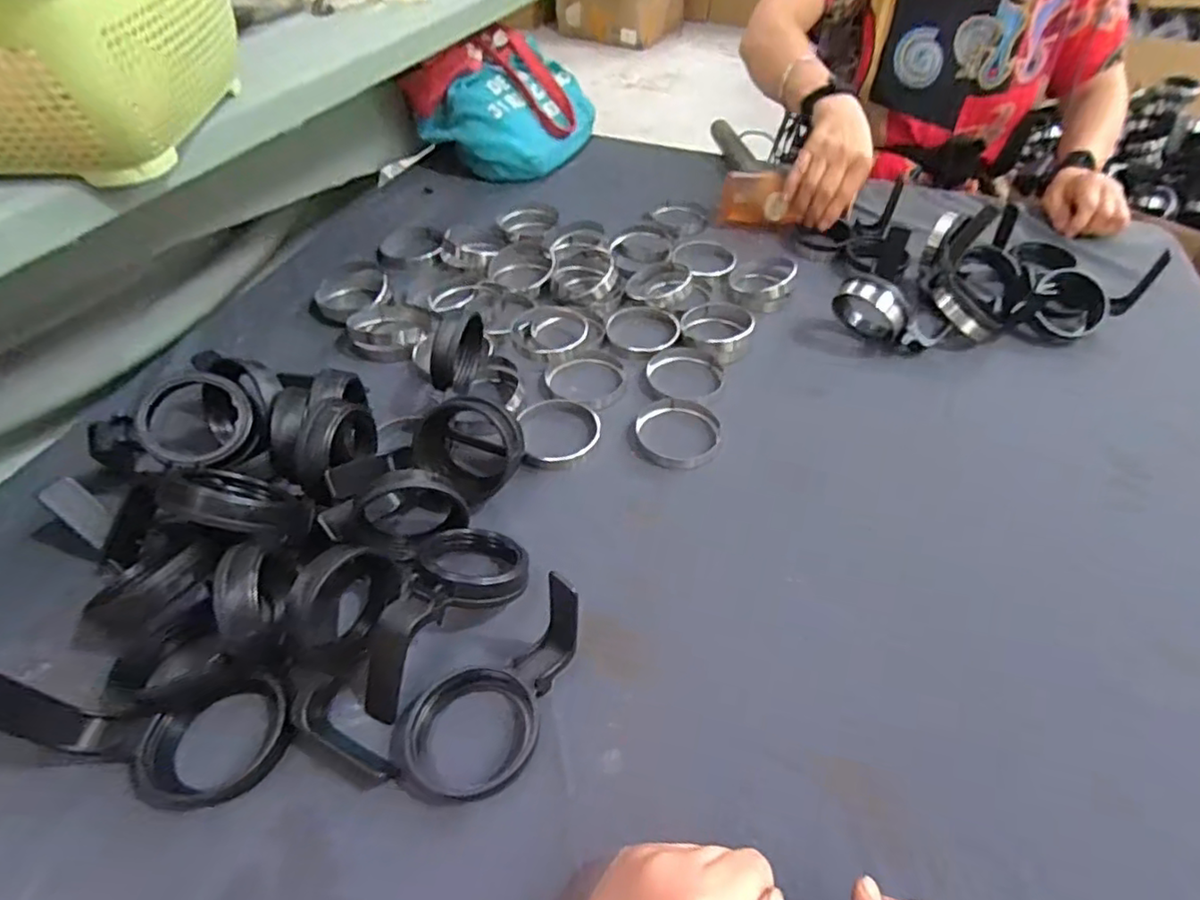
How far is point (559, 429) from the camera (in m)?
0.498
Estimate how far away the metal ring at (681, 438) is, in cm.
51.9
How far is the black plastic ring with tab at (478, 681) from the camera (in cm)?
35.3
